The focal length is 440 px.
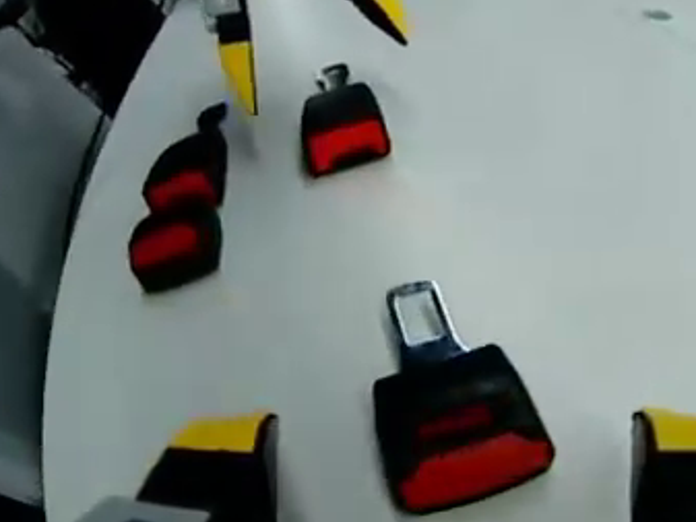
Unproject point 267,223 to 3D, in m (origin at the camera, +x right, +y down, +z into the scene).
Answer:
(-0.046, -0.020, 0.245)

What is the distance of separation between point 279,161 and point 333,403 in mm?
174

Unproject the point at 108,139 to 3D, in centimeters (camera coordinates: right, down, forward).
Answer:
(-27.1, -12.4, 41.7)

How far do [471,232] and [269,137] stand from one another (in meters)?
0.18

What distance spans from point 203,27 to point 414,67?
1.636 ft

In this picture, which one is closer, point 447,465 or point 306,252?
point 447,465

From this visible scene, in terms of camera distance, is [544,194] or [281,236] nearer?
[544,194]

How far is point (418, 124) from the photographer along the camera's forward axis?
27.3 centimetres

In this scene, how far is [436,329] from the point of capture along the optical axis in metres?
0.16

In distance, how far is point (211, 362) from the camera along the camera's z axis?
19.3cm

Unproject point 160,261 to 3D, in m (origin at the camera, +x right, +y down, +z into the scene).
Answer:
(-0.099, 0.002, 0.215)

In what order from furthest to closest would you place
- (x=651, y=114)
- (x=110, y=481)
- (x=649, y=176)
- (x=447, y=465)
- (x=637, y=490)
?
(x=651, y=114), (x=649, y=176), (x=110, y=481), (x=447, y=465), (x=637, y=490)

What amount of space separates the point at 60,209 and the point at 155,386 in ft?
0.84

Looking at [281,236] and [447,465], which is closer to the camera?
[447,465]

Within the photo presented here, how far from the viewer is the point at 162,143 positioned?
0.36m

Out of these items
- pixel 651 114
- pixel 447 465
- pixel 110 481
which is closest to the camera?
pixel 447 465

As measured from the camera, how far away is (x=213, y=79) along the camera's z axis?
0.44 meters

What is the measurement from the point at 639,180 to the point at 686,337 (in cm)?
9.9

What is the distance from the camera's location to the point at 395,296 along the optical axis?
176 mm

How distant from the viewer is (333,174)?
0.26 metres

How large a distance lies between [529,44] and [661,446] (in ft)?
1.17

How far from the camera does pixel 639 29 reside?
31.3 cm

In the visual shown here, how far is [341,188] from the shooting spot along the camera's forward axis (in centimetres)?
24.8
